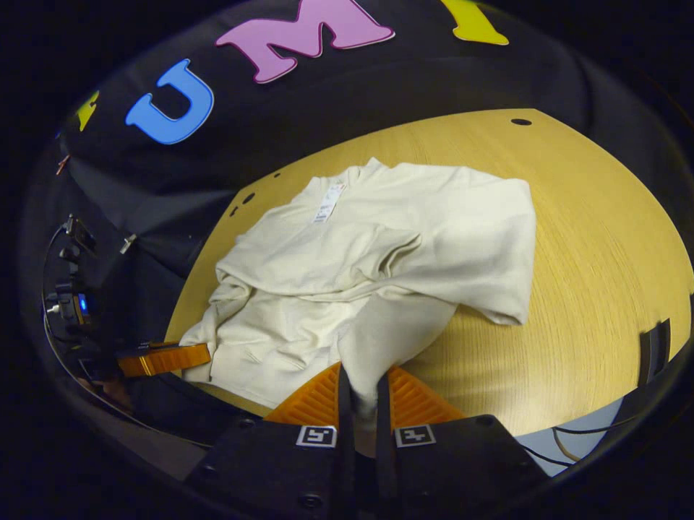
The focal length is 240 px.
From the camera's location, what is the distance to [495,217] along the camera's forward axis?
0.730 ft

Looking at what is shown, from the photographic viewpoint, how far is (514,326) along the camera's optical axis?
0.167 m

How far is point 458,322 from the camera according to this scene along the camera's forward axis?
20.0 cm

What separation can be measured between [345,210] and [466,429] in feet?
1.298

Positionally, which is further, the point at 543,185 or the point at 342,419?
the point at 543,185

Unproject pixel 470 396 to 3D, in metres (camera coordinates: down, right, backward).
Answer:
(0.134, 0.106, -0.147)

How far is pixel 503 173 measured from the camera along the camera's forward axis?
0.290 m

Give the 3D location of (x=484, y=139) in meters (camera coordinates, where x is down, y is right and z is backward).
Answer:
(-0.300, 0.294, -0.374)

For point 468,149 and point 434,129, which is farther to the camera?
point 434,129

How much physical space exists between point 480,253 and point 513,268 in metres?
0.042

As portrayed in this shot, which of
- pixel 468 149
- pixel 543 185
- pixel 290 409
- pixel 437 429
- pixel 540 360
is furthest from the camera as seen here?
pixel 468 149

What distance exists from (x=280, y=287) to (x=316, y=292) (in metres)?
0.058

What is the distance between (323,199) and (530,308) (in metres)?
0.425

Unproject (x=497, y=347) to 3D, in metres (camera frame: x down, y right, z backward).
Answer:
(0.089, 0.135, -0.164)

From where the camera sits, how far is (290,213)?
0.491 m

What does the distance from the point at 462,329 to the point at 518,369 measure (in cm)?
7.4

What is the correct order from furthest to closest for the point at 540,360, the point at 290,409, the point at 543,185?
1. the point at 543,185
2. the point at 540,360
3. the point at 290,409

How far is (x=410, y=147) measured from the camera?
1.564ft

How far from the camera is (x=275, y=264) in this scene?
324 millimetres

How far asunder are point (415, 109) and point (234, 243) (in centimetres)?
67.7

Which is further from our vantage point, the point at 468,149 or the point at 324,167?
the point at 324,167

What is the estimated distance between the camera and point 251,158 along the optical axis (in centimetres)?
61.3

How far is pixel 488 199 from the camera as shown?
243 millimetres
